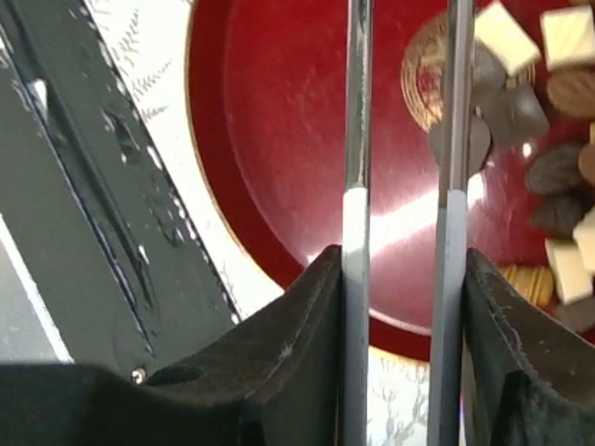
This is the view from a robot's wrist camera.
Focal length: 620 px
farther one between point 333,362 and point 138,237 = point 138,237
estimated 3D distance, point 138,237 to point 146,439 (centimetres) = 37.0
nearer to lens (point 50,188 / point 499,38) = point 499,38
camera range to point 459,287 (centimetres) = 11.9
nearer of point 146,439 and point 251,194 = point 146,439
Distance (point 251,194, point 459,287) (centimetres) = 25.6
